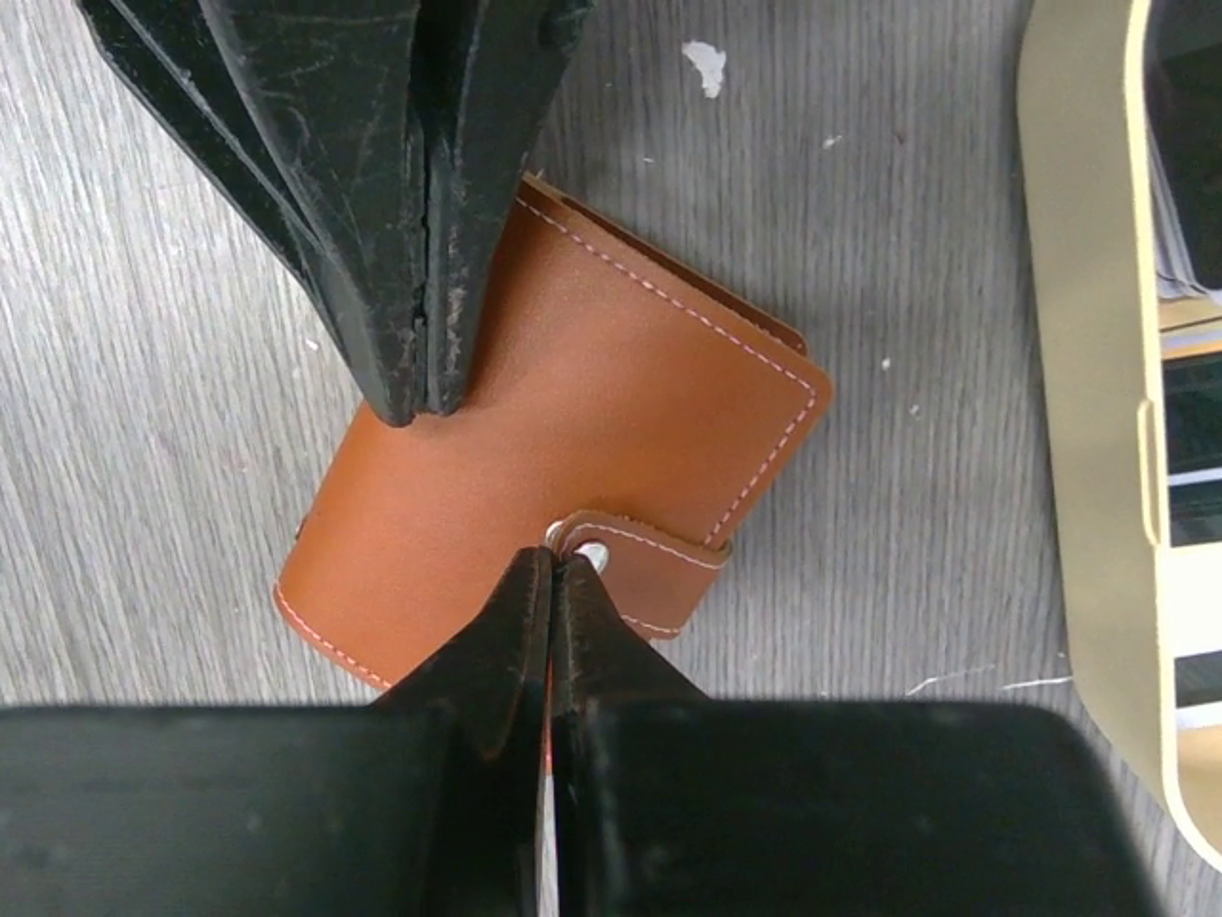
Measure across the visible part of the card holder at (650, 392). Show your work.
Actual size ≈ 6.0 cm
Edges: (442, 418), (708, 588)
Size in pixels = √((708 − 442)² + (588 − 418)²) = 316 px
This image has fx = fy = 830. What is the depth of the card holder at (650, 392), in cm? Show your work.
Depth = focal length × actual size ÷ size in pixels = 830 × 6.0 ÷ 316 = 15.8 cm
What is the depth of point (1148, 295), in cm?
11.7
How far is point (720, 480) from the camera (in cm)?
15.0
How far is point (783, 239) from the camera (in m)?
0.161
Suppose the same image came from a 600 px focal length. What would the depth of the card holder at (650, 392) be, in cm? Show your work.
Depth = focal length × actual size ÷ size in pixels = 600 × 6.0 ÷ 316 = 11.4 cm
